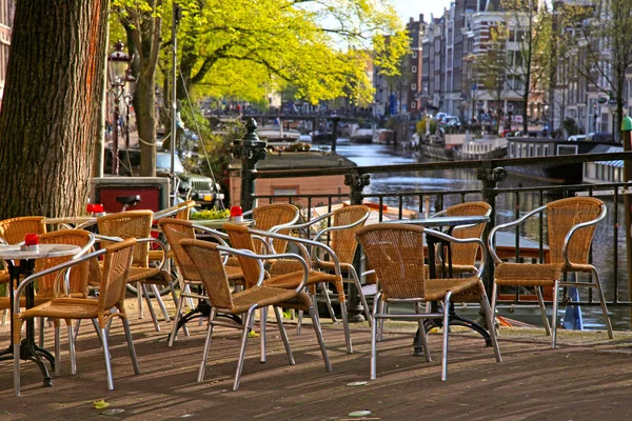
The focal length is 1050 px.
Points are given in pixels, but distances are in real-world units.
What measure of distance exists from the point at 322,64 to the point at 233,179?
384cm

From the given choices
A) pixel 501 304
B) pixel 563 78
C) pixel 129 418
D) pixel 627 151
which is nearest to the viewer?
pixel 129 418

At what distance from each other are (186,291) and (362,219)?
1444 mm

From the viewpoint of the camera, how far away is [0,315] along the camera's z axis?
815 cm

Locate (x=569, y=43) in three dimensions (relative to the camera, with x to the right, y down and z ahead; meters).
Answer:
(13.27, -8.75, 55.25)

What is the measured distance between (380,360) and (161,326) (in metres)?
2.10

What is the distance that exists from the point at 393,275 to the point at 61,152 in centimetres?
352

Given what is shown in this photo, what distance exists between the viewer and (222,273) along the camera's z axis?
5.66 meters

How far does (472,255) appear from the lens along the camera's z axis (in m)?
7.40

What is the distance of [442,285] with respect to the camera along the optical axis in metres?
6.12

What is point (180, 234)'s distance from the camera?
20.9 feet

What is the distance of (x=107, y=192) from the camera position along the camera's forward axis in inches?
463

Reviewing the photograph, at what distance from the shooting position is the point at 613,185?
7176 mm

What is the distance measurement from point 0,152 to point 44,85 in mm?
644

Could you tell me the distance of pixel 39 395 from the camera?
556 cm

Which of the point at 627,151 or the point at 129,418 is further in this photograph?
the point at 627,151

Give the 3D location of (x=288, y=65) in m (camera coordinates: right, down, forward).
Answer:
(-0.74, -3.83, 27.88)

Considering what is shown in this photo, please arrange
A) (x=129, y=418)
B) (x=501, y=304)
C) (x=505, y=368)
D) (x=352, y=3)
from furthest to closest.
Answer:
(x=352, y=3), (x=501, y=304), (x=505, y=368), (x=129, y=418)

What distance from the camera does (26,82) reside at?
8109mm

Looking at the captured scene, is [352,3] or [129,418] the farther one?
[352,3]

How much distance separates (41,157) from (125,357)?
2337mm

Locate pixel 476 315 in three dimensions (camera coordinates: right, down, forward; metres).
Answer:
(2.69, 1.75, 17.66)

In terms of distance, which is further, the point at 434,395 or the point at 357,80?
the point at 357,80
